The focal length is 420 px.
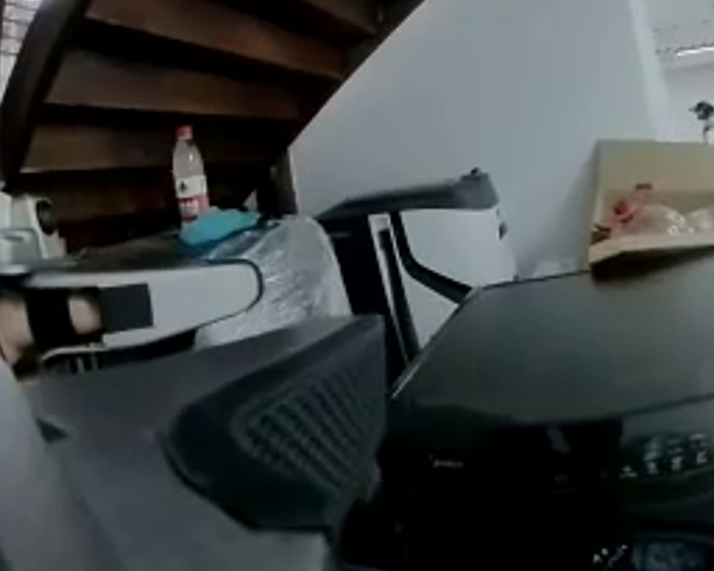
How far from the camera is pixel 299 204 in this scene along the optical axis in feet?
7.292

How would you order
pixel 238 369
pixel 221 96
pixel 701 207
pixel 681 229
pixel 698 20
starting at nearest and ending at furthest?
1. pixel 238 369
2. pixel 681 229
3. pixel 701 207
4. pixel 221 96
5. pixel 698 20

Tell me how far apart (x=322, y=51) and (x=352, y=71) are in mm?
182

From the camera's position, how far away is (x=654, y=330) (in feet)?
1.717

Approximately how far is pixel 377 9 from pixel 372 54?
202 mm

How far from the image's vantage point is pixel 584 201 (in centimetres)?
158.2

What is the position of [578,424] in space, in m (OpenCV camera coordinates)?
(0.218, 0.165, 0.436)

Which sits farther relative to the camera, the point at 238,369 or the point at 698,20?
the point at 698,20

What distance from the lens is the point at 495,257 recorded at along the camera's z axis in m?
1.430

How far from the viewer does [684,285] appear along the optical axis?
60.8cm

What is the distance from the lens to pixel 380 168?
1945 millimetres

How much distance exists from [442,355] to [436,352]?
0.019 meters

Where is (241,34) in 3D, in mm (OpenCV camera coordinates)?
(-445, -766, 1344)

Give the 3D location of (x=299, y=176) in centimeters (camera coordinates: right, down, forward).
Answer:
(-29.3, -50.5, 217.1)

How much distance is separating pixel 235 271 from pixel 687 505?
1.726ft

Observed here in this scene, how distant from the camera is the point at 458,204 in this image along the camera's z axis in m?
1.361

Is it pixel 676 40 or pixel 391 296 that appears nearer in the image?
pixel 391 296

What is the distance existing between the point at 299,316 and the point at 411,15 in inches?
55.64

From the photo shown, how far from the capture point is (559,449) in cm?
45.6

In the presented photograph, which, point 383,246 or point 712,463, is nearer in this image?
point 712,463

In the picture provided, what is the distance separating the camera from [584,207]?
1590 mm

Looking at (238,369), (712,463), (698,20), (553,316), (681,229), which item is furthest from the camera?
(698,20)

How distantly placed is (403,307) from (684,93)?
13.196 feet
